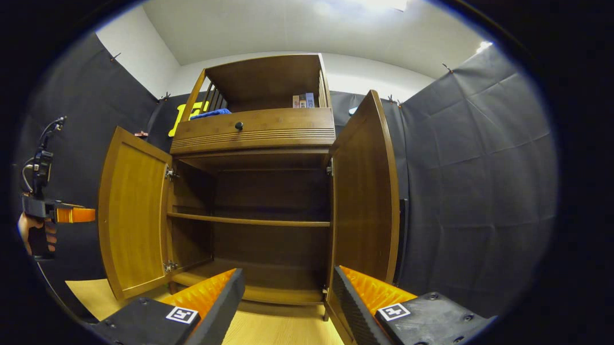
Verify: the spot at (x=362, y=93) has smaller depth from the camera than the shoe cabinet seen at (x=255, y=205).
Nope.

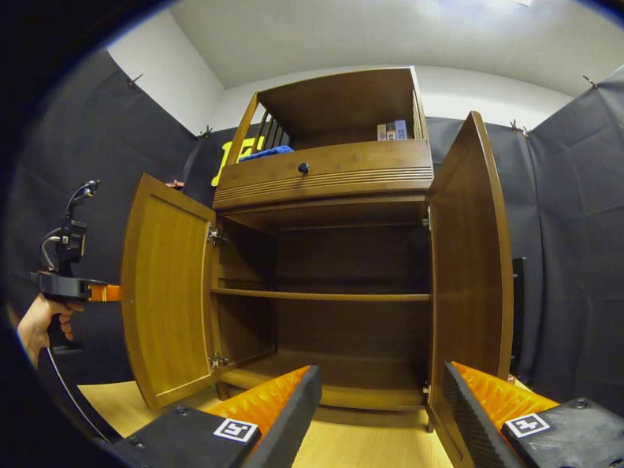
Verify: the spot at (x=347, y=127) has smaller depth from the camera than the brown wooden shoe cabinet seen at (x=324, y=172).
Nope.

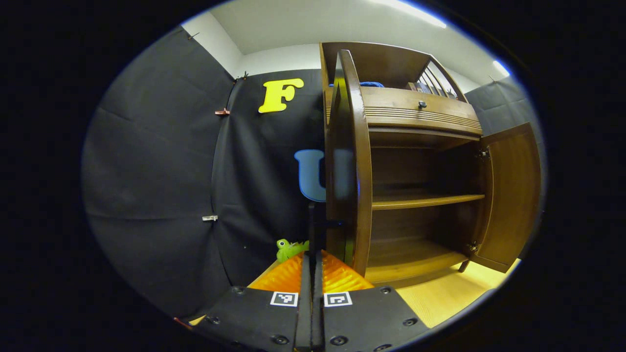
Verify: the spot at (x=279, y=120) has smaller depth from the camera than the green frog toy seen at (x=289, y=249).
Nope.

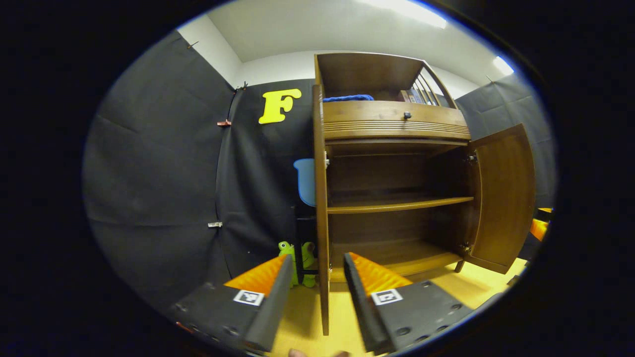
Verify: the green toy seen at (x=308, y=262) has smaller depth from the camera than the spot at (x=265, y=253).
Yep.

